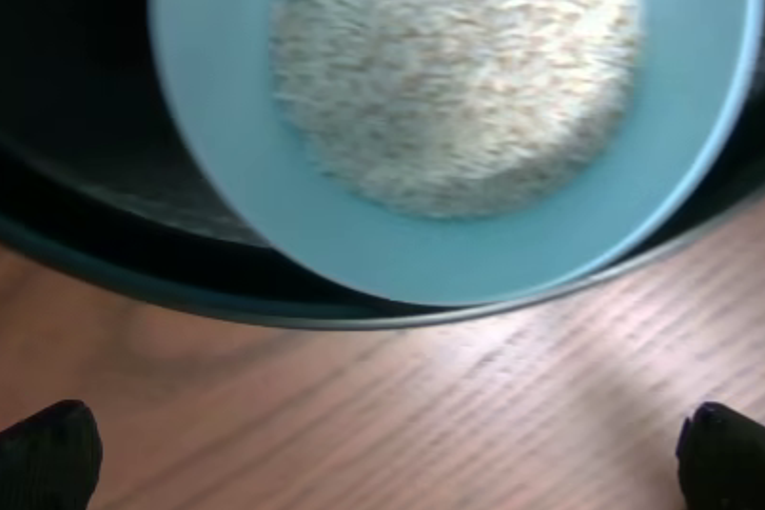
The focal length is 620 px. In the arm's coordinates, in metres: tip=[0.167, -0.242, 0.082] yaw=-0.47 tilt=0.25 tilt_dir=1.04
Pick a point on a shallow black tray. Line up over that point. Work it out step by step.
Shallow black tray: at (40, 149)
Spot straight below the gripper: (386, 287)
Error right in the picture ≈ -0.097 m
Error up in the picture ≈ 0.035 m
Picture right, in the arm's axes = (cos(yaw), sin(yaw)) = (cos(-0.47), sin(-0.47)) = (0.892, -0.453)
Picture up, in the arm's axes = (-sin(yaw), cos(yaw)) = (0.453, 0.892)
Move = error right · picture right + error up · picture up = -0.097 · (0.892, -0.453) + 0.035 · (0.453, 0.892) = (-0.071, 0.075) m
New position = tip + move = (0.167, -0.242) + (-0.071, 0.075) = (0.096, -0.167) m
Distance to move = √((-0.071)² + 0.075²) = 0.103 m
Lined up before the move (within 0.02 m)? 0.103 ≥ 0.02, so no
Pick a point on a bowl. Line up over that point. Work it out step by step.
Bowl: at (442, 263)
Spot straight below the gripper: (386, 287)
Error right in the picture ≈ 0.013 m
Error up in the picture ≈ 0.011 m
Picture right, in the arm's axes = (cos(yaw), sin(yaw)) = (cos(-0.47), sin(-0.47)) = (0.892, -0.453)
Picture up, in the arm's axes = (-sin(yaw), cos(yaw)) = (0.453, 0.892)
Move = error right · picture right + error up · picture up = 0.013 · (0.892, -0.453) + 0.011 · (0.453, 0.892) = (0.017, 0.004) m
New position = tip + move = (0.167, -0.242) + (0.017, 0.004) = (0.184, -0.238) m
Distance to move = √(0.017² + 0.004²) = 0.017 m
Lined up before the move (within 0.02 m)? 0.017 < 0.02, so yes
